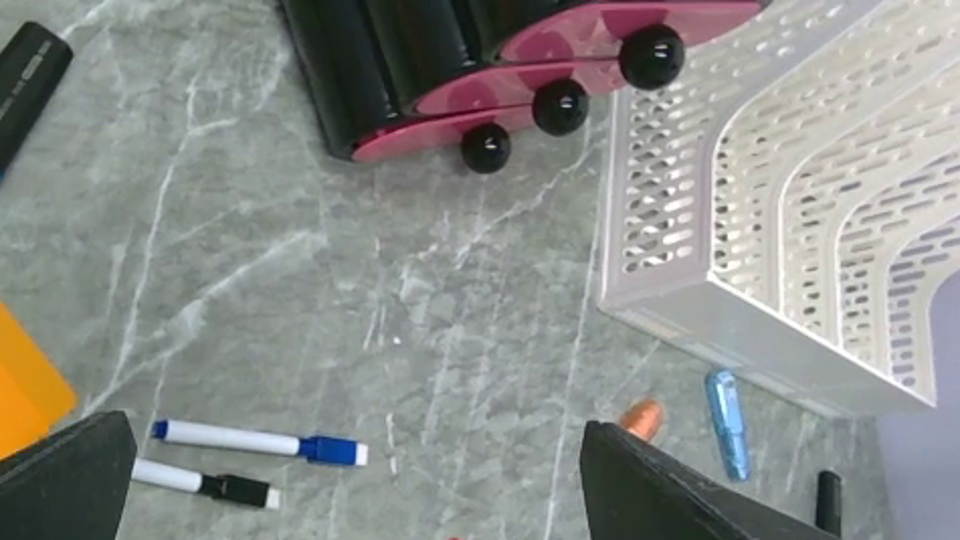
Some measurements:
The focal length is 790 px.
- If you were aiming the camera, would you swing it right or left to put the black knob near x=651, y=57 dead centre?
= right
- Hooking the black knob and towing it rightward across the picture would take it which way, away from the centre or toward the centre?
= away from the centre
